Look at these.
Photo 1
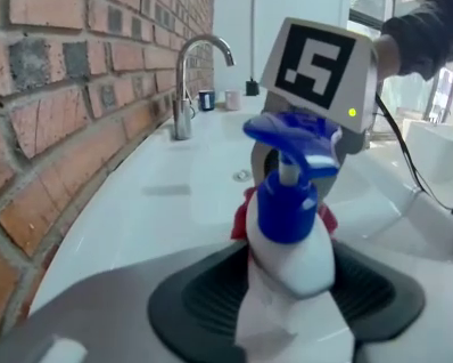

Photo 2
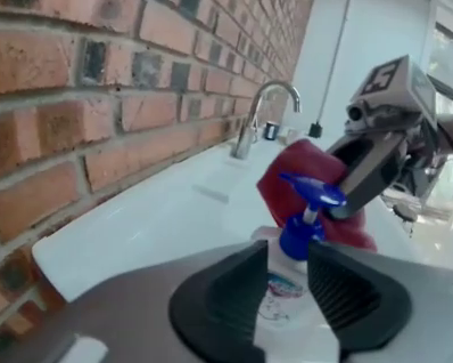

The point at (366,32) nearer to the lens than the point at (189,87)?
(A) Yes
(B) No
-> B
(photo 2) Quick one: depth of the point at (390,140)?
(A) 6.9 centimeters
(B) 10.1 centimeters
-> B
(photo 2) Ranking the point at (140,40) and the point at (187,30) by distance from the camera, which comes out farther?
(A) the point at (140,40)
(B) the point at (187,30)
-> B
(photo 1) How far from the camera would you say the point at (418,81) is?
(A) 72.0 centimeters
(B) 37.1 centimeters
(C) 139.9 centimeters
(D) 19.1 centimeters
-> C
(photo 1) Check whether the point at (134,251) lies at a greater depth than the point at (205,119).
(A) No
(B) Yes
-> A
